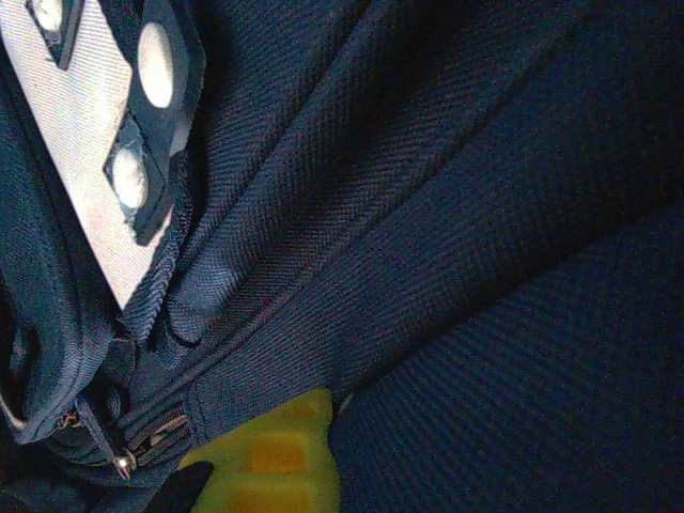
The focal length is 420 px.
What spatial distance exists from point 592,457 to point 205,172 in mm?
85

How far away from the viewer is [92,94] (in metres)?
0.103

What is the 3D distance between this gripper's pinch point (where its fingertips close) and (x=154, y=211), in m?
0.064

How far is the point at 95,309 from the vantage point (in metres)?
0.137

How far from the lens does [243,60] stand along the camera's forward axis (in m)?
0.081

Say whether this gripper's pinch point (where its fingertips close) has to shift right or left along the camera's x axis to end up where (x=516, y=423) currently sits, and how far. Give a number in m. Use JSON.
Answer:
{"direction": "right", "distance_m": 0.022}

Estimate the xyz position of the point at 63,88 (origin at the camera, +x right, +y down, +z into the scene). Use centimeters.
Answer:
(-7.7, -4.7, 11.4)

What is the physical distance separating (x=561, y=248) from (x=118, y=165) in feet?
0.316

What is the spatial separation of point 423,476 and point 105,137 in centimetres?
10.3

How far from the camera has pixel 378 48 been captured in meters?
0.067

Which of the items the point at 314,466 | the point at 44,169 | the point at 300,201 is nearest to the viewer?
the point at 314,466

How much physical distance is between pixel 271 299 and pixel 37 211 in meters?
0.090

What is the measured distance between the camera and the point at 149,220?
9.7 cm

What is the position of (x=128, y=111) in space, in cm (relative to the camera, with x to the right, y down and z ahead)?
(-4.7, -3.3, 9.1)

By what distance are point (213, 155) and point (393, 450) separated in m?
0.068

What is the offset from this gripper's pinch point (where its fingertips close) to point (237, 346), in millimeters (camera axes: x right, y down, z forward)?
(-28, -13, 13)

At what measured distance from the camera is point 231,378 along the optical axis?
11.0 centimetres

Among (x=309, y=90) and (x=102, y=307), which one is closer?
(x=309, y=90)

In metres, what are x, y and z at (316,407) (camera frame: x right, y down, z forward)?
(-0.005, 0.029, 0.082)

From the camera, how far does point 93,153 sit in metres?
0.109

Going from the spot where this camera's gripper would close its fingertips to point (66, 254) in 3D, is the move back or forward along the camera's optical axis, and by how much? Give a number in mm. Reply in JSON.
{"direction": "forward", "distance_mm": 39}

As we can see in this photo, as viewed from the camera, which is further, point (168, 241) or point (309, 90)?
point (168, 241)

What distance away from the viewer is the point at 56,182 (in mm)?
130

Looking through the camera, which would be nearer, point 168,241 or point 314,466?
point 314,466

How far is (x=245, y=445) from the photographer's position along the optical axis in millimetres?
68

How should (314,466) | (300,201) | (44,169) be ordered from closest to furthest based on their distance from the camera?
(314,466), (300,201), (44,169)

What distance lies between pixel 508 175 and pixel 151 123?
71mm
